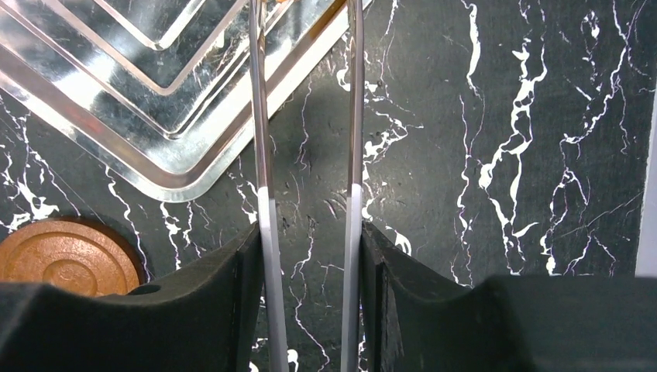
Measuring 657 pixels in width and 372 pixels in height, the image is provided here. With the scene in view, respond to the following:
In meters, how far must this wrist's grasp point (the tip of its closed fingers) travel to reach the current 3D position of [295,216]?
0.126

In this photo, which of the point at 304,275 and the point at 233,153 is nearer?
the point at 233,153

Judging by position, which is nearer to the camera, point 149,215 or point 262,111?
point 262,111

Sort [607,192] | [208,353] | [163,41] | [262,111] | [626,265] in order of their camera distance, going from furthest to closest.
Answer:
1. [626,265]
2. [607,192]
3. [163,41]
4. [262,111]
5. [208,353]

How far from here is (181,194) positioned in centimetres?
25.1

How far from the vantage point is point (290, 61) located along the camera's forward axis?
238mm

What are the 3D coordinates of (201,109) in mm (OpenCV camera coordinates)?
(-93, -58, 245)

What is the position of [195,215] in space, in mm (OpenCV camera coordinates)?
(-106, 21, 267)

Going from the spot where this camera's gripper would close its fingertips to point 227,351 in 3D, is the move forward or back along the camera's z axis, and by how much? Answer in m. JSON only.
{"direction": "back", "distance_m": 0.065}

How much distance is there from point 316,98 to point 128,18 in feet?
0.451

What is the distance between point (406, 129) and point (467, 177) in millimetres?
67

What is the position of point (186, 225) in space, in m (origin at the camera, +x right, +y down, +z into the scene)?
(-0.115, 0.029, 0.269)

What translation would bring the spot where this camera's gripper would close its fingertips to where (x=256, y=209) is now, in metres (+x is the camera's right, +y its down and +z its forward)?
(-0.051, -0.001, 0.120)

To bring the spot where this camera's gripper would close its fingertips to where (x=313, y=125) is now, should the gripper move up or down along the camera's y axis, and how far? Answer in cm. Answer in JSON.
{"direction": "up", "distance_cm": 6.6}

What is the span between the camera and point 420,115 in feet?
0.847

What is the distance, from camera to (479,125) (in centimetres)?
26.3

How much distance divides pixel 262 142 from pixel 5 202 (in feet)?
0.818

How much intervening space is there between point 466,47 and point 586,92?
10.7cm

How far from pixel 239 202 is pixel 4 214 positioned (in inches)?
7.05

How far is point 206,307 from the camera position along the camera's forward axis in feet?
0.230

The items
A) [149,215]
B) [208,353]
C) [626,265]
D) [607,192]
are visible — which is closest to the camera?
[208,353]

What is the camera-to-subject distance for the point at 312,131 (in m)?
0.256

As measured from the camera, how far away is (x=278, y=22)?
0.232m

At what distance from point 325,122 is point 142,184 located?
0.473ft

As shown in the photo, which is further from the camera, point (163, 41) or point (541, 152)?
point (541, 152)

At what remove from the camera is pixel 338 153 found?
0.860 feet

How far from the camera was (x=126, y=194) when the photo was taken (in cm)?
25.9
